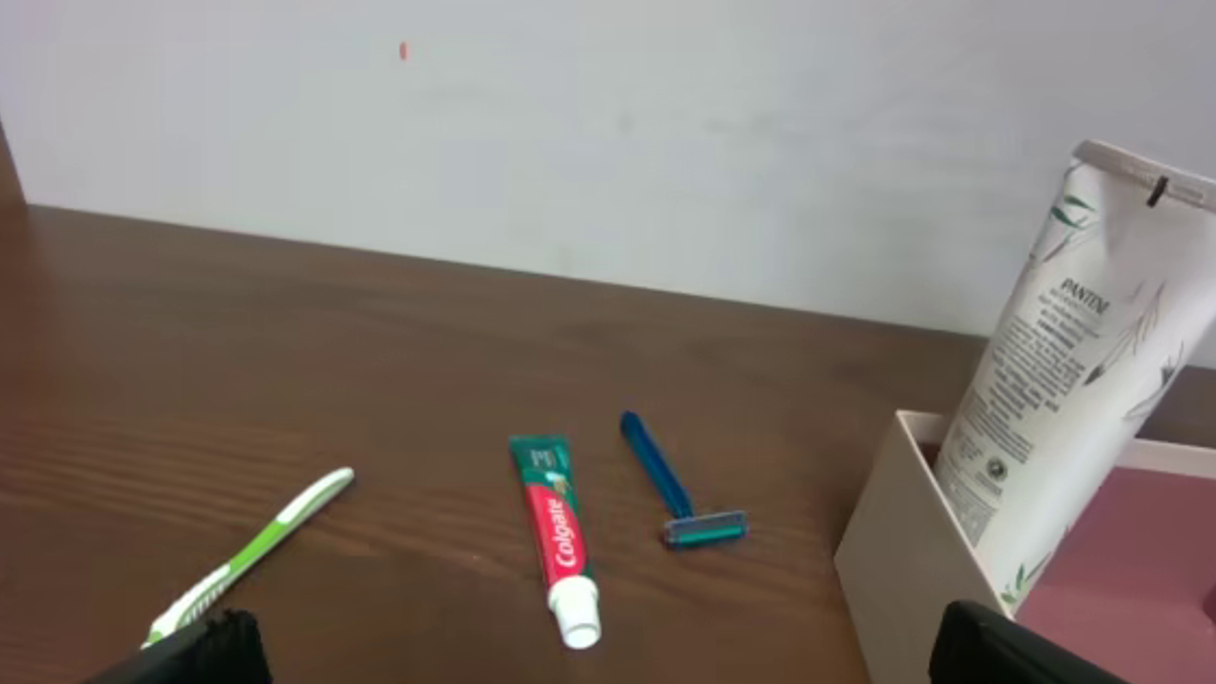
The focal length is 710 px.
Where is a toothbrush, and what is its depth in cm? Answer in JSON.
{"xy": [222, 578], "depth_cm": 29.9}
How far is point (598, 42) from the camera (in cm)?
51.8
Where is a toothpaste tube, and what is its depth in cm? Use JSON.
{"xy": [541, 452], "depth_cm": 38.9}
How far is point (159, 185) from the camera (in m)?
0.616
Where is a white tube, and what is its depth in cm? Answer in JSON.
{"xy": [1154, 242], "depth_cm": 20.6}
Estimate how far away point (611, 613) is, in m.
0.313
